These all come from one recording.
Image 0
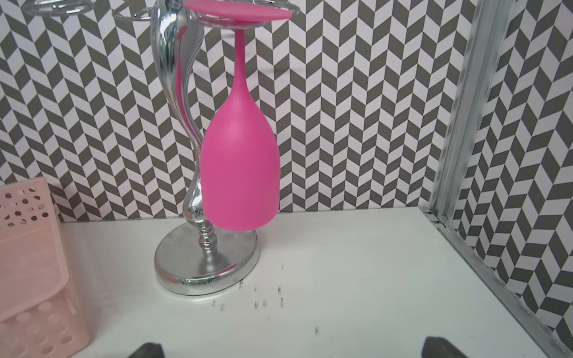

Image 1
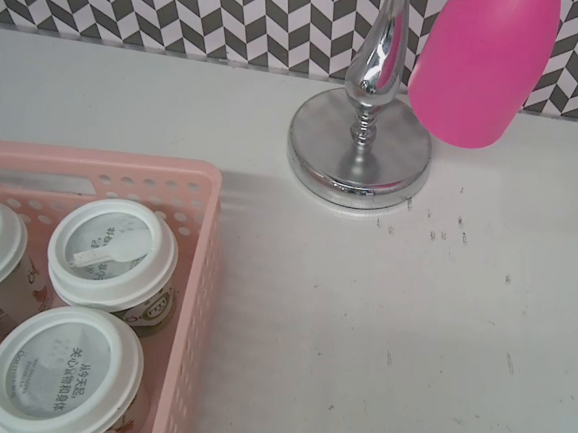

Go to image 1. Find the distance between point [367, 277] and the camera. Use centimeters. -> Roughly 36.8 cm
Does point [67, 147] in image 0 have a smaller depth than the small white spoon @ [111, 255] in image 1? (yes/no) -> No
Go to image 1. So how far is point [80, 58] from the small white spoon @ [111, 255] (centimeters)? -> Roughly 33.2 cm
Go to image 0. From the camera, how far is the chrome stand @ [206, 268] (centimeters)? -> Roughly 32.5 cm
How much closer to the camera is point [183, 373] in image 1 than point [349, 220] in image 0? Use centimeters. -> 20.7 cm
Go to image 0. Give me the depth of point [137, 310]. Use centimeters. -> Roughly 29.3 cm
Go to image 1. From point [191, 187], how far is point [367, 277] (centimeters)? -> Roughly 15.9 cm
